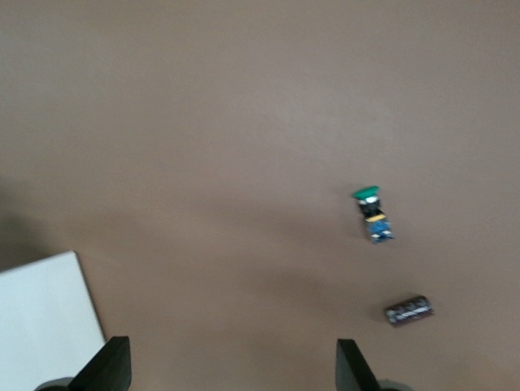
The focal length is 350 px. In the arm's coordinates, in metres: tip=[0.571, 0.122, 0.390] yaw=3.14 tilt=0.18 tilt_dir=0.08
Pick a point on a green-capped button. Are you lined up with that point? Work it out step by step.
Green-capped button: at (370, 214)
Where the gripper would land: (295, 224)
Offset right in the image ≈ 0.110 m
Offset up in the image ≈ 0.020 m
Image right, in the arm's axes = (cos(yaw), sin(yaw)) = (cos(3.14), sin(3.14)) = (-1.000, 0.002)
Image up, in the arm's axes = (-sin(yaw), cos(yaw)) = (-0.002, -1.000)
Move = offset right * image right + offset up * image up = 0.110 * (-1.000, 0.002) + 0.020 * (-0.002, -1.000) = (-0.110, -0.020) m
New position = tip + move = (0.571, 0.122) + (-0.110, -0.020) = (0.461, 0.102) m
Length of the move = sqrt((-0.110)^2 + (-0.020)^2) = 0.112 m
Lined up (within 0.02 m)? 0.112 >= 0.02, so no
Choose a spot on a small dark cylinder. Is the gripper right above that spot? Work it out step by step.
Small dark cylinder: at (409, 310)
Where the gripper would land: (295, 224)
Offset right in the image ≈ 0.170 m
Offset up in the image ≈ -0.123 m
Image right, in the arm's axes = (cos(yaw), sin(yaw)) = (cos(3.14), sin(3.14)) = (-1.000, 0.002)
Image up, in the arm's axes = (-sin(yaw), cos(yaw)) = (-0.002, -1.000)
Move = offset right * image right + offset up * image up = 0.170 * (-1.000, 0.002) + (-0.123) * (-0.002, -1.000) = (-0.170, 0.123) m
New position = tip + move = (0.571, 0.122) + (-0.170, 0.123) = (0.401, 0.245) m
Length of the move = sqrt((-0.170)^2 + 0.123^2) = 0.210 m
Lined up (within 0.02 m)? 0.210 >= 0.02, so no
